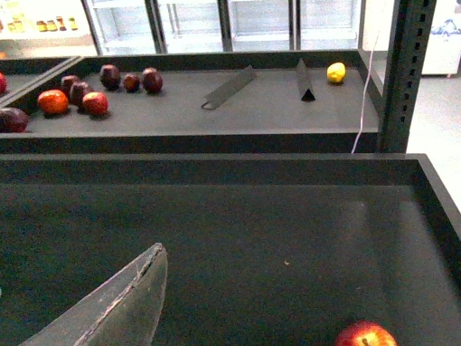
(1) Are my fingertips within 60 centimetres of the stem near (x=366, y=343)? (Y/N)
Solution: Y
